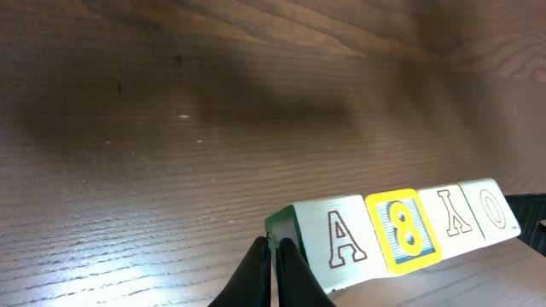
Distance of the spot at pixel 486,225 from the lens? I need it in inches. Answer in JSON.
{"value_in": 4.8}

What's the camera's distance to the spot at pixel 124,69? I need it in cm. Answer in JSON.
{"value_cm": 15.6}

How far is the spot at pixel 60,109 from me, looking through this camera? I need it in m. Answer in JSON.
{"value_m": 0.142}

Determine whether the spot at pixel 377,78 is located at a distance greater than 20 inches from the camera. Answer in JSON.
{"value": false}

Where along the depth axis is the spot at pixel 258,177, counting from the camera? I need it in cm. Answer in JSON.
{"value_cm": 19.9}

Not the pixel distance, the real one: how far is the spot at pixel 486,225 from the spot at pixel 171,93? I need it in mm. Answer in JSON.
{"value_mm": 178}

